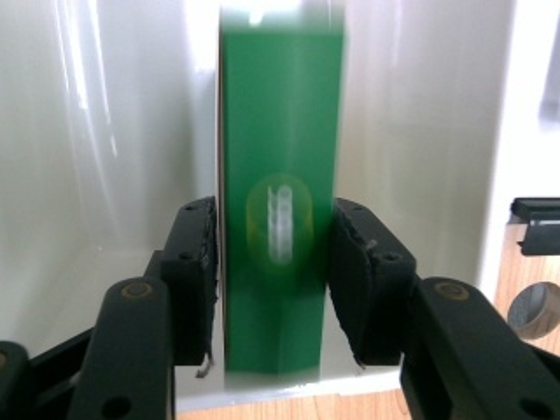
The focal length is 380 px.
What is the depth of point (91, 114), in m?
0.21
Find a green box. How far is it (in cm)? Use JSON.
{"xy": [280, 51], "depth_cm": 7.5}
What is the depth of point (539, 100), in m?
0.21
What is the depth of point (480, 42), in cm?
20.5
